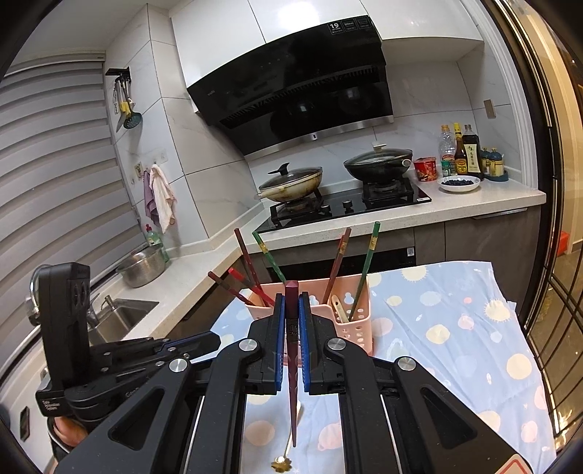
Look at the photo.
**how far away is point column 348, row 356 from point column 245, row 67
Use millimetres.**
Estimated: 1074 millimetres.

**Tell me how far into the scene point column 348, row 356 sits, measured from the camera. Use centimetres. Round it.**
That's 7 centimetres.

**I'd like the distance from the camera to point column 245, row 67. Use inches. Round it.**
Point column 245, row 67 sits about 29 inches away.

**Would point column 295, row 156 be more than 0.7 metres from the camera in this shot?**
Yes

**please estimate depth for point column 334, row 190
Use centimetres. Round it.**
Looks like 127 centimetres.

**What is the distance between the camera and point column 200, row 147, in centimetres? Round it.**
Somewhere near 96 centimetres.

